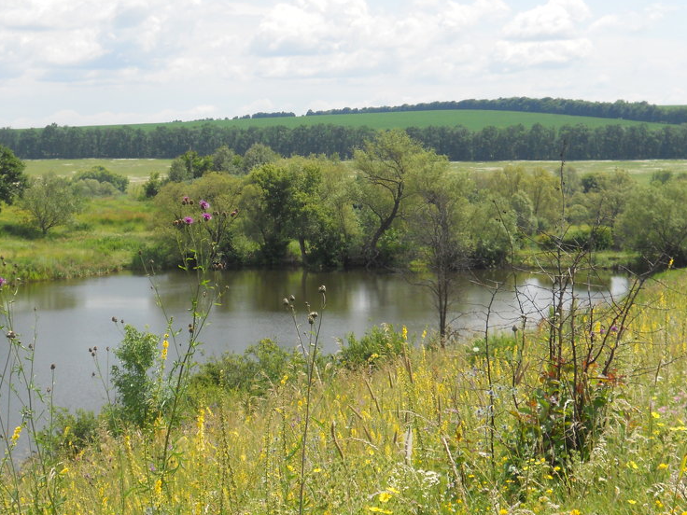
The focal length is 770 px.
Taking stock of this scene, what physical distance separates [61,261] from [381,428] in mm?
42176

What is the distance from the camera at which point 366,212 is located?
46475 millimetres

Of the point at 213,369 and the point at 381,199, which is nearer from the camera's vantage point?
the point at 213,369

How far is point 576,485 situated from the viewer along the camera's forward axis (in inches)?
128

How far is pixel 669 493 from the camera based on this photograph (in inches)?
105

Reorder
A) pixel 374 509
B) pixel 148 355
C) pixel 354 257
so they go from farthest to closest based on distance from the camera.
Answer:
pixel 354 257
pixel 148 355
pixel 374 509

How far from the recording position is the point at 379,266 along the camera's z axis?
44.2m

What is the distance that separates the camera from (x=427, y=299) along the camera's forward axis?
3367 centimetres

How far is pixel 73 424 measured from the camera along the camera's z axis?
11.8m

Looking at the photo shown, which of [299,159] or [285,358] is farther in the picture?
[299,159]

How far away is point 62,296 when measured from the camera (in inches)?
1404

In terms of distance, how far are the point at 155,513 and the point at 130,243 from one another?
46820 mm

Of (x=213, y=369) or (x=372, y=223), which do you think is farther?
(x=372, y=223)

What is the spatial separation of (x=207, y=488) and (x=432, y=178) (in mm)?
40228

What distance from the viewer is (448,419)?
405cm

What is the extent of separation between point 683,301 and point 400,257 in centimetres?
3602

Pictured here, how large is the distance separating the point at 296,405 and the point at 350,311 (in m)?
25.6

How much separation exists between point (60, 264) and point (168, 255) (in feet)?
20.2

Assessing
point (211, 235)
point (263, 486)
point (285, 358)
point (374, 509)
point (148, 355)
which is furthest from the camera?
point (285, 358)

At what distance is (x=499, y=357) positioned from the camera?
572 cm

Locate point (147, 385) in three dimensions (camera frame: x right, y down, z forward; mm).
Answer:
(-2911, 1899, 11347)

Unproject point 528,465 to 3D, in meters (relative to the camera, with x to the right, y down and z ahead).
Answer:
(0.79, 0.89, 3.38)

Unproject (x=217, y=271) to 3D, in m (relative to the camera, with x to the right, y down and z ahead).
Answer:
(-0.68, 0.08, 4.13)
